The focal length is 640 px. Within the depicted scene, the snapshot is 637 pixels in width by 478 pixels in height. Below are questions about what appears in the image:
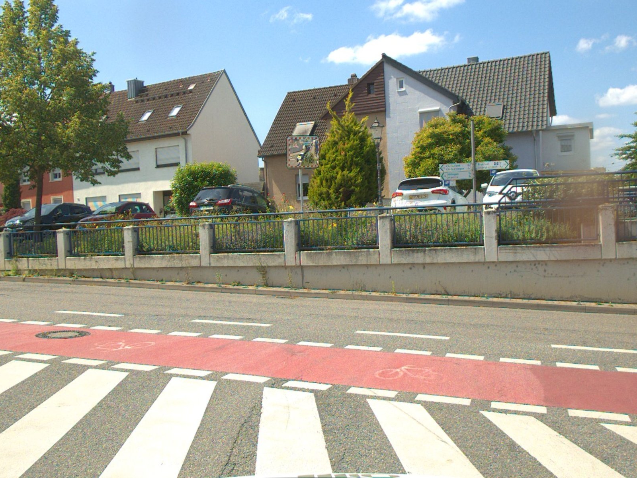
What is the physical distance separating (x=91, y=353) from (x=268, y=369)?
2.31m

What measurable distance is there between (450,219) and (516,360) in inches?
340

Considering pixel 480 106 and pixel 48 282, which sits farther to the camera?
pixel 480 106

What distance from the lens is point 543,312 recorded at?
1358cm

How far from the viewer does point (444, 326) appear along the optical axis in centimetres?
1103

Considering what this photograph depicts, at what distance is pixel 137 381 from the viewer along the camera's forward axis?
6639 millimetres

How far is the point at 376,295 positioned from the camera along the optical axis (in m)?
15.8

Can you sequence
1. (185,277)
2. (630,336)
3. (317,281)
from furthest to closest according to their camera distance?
1. (185,277)
2. (317,281)
3. (630,336)

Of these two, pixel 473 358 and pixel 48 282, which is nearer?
pixel 473 358

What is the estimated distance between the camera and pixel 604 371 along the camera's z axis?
7617 millimetres

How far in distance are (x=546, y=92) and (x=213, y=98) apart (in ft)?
76.1

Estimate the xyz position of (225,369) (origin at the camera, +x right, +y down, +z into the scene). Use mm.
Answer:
(-1034, 1389, 7178)

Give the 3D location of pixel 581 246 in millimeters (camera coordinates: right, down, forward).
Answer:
(6011, 166, 14730)

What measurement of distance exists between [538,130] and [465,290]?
20.7 m

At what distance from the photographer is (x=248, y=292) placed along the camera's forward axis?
16.9m

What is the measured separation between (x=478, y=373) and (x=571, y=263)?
337 inches

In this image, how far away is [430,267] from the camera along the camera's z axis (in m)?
15.9

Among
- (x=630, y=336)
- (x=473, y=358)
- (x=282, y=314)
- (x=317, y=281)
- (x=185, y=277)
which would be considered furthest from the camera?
(x=185, y=277)

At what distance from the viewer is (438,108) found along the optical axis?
35.5 m

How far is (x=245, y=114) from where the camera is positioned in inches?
1994

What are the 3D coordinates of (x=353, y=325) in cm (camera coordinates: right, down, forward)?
(61, 141, 1105)

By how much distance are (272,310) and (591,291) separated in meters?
7.43

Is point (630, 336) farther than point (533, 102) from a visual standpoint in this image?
No
